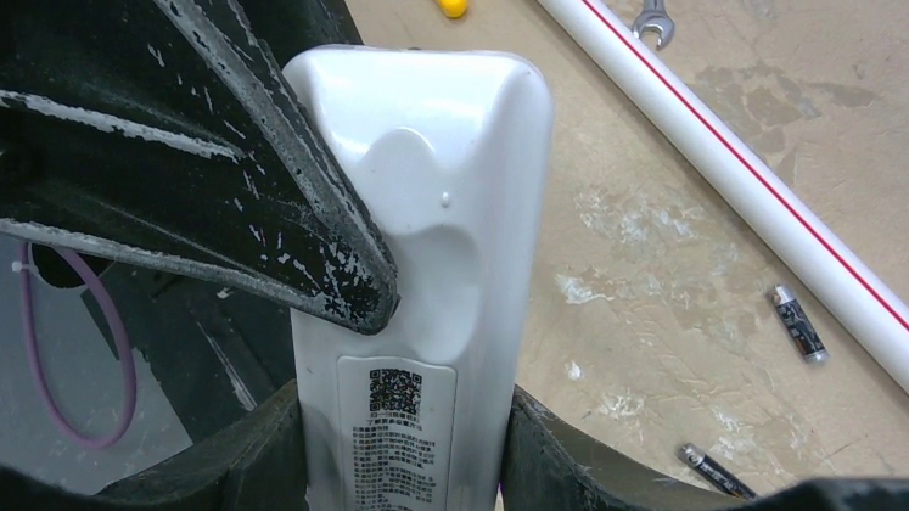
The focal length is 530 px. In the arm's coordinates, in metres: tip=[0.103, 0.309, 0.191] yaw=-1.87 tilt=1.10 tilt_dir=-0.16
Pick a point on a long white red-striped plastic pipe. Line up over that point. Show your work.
Long white red-striped plastic pipe: at (881, 321)
Going straight down, the gripper lands at: (405, 392)
Error right in the image: about 0.194 m
Error up in the image: about 0.041 m
Image right, in the arm's axes = (cos(yaw), sin(yaw)) = (cos(-1.87), sin(-1.87)) = (-0.295, -0.956)
Image up, in the arm's axes = (-sin(yaw), cos(yaw)) = (0.956, -0.295)
Move = error right * image right + error up * image up = 0.194 * (-0.295, -0.956) + 0.041 * (0.956, -0.295) = (-0.018, -0.198) m
Goal = tip + move = (0.103, 0.309) + (-0.018, -0.198) = (0.085, 0.111) m
Distance to move = sqrt((-0.018)^2 + (-0.198)^2) = 0.199 m
Already lined up (within 0.02 m)? 0.199 >= 0.02, so no
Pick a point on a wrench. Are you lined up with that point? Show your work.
Wrench: at (655, 23)
Going straight down, the gripper lands at: (405, 392)
Error right in the image: about 0.118 m
Error up in the image: about 0.242 m
Image right, in the arm's axes = (cos(yaw), sin(yaw)) = (cos(-1.87), sin(-1.87)) = (-0.295, -0.956)
Image up, in the arm's axes = (-sin(yaw), cos(yaw)) = (0.956, -0.295)
Move = error right * image right + error up * image up = 0.118 * (-0.295, -0.956) + 0.242 * (0.956, -0.295) = (0.197, -0.184) m
Goal = tip + move = (0.103, 0.309) + (0.197, -0.184) = (0.300, 0.125) m
Distance to move = sqrt(0.197^2 + (-0.184)^2) = 0.270 m
Lined up (within 0.02 m)? 0.270 >= 0.02, so no
